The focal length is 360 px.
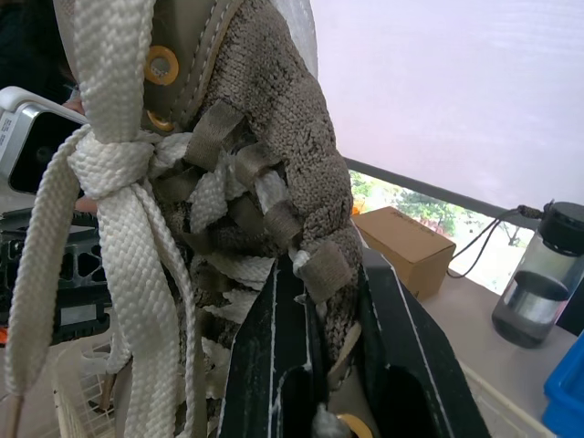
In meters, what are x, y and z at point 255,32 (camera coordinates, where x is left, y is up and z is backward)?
(0.007, 0.040, -0.075)

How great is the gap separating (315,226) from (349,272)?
0.011 m

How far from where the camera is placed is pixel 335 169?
2.89 inches

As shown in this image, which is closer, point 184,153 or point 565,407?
point 184,153

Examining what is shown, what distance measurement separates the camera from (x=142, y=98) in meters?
0.076

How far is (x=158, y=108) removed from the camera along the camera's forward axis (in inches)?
3.24

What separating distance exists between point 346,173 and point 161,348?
57 mm

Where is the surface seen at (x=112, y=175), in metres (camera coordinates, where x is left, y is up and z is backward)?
(0.038, 0.010, -0.078)

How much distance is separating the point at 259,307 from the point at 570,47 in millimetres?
690

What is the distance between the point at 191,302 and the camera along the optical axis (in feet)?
0.284

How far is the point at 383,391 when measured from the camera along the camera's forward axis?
0.060 meters

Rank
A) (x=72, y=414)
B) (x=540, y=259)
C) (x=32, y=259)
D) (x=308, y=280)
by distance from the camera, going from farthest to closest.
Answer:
1. (x=540, y=259)
2. (x=72, y=414)
3. (x=32, y=259)
4. (x=308, y=280)

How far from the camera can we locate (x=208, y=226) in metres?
0.092

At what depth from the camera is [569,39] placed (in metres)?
0.530

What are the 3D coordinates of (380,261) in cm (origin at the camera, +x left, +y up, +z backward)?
(-2.0, -0.8, -7.8)

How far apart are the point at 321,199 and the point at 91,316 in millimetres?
125

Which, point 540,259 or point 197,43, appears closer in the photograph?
point 197,43

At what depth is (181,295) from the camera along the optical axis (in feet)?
0.284

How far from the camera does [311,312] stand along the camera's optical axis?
0.066m

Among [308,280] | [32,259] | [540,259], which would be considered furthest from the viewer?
[540,259]

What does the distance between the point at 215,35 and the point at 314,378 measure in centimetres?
6.9

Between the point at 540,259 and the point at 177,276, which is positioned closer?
the point at 177,276
